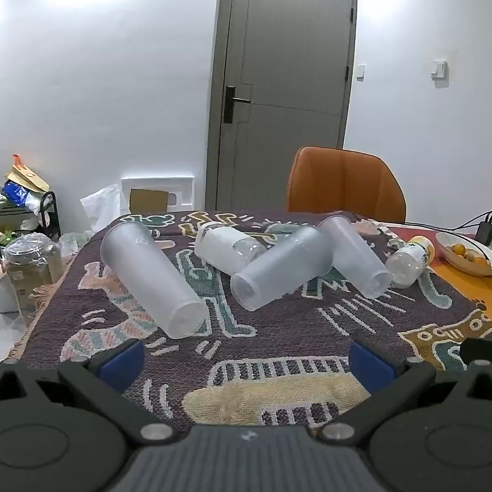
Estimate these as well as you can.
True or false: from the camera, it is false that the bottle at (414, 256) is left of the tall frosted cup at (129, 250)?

true

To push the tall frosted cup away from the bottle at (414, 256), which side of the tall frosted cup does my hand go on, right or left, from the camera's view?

right

